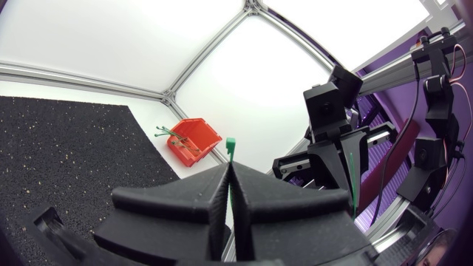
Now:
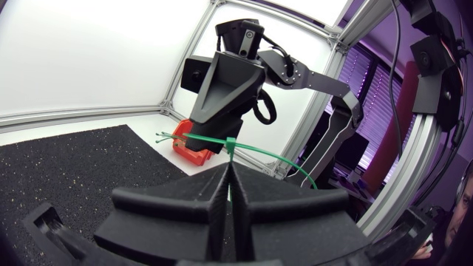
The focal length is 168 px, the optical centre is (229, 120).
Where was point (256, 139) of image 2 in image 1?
[245, 154]
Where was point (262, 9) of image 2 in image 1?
[290, 33]
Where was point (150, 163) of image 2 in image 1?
[143, 154]
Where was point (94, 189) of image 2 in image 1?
[85, 169]
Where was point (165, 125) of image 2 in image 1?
[164, 115]
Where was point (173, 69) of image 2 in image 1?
[185, 63]
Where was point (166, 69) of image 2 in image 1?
[180, 61]
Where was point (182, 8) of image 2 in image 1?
[215, 7]
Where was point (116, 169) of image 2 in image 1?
[110, 153]
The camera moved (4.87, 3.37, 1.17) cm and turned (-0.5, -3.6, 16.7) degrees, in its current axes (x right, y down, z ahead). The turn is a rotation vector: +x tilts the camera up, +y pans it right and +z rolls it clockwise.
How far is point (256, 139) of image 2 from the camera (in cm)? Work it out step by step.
Match in image 1: (245, 154)
Lens distortion: small
Corrected for the turn = (245, 154) rotated by (0.5, 3.6, -16.7) degrees = (265, 145)
Shift in x = 265 − 256 = 9 px, too small to triangulate
Depth ≈ 83.3 cm
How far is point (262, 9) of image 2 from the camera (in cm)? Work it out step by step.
Match in image 1: (290, 33)
Lens distortion: too large to triangulate
Depth ≈ 73.6 cm
